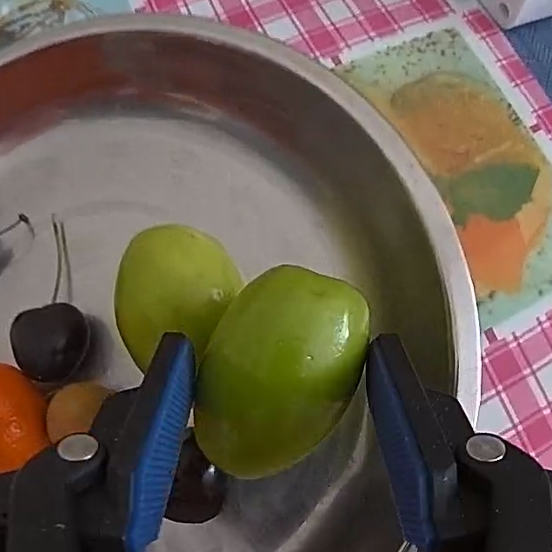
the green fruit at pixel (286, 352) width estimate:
3 cm
